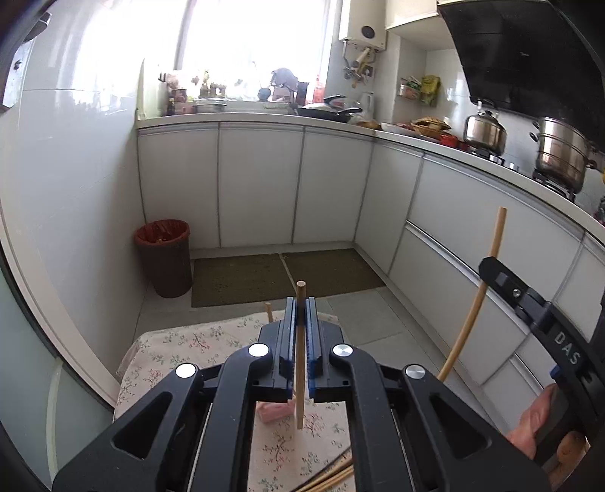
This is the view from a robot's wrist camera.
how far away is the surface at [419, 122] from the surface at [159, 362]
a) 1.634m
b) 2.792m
a) 1.634m
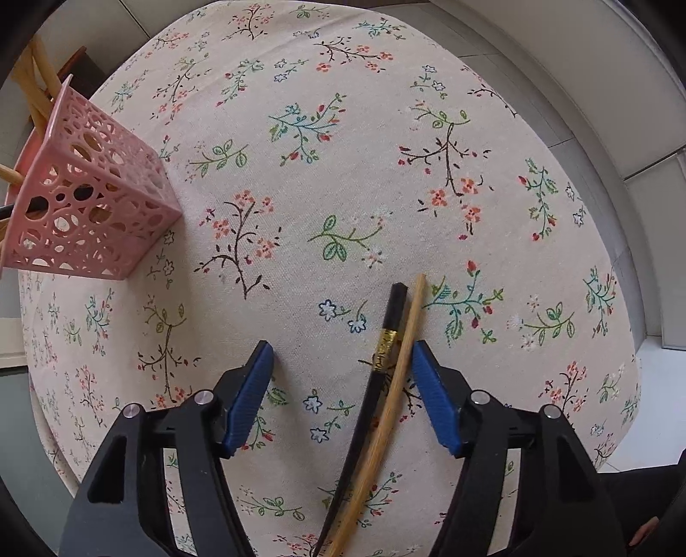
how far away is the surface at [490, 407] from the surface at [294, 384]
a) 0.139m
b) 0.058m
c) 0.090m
c) 0.090m
